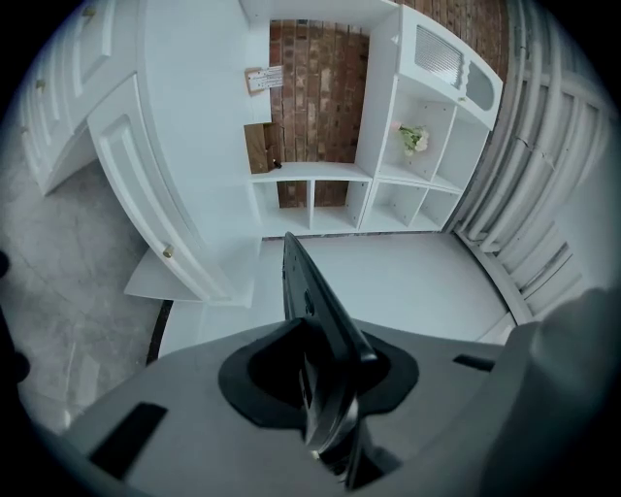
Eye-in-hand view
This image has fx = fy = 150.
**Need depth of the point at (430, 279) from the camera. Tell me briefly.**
Approximately 95.9 cm.

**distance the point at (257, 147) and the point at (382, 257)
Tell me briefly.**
approx 109.5 cm

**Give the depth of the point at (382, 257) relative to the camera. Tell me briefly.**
Depth: 110.0 cm.

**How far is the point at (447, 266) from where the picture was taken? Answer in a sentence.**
Its depth is about 104.7 cm.

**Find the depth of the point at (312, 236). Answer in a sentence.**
The point at (312, 236) sits about 121.2 cm away.

